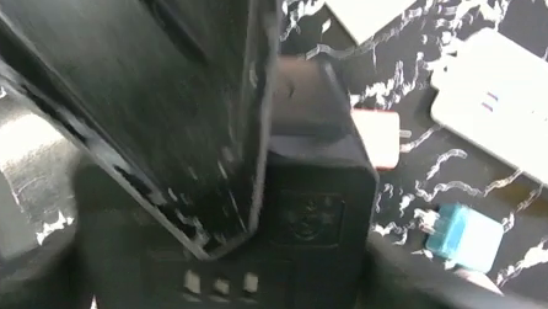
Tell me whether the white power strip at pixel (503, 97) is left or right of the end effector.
right
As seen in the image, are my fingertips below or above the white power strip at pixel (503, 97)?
below
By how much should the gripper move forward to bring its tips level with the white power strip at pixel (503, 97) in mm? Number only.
204
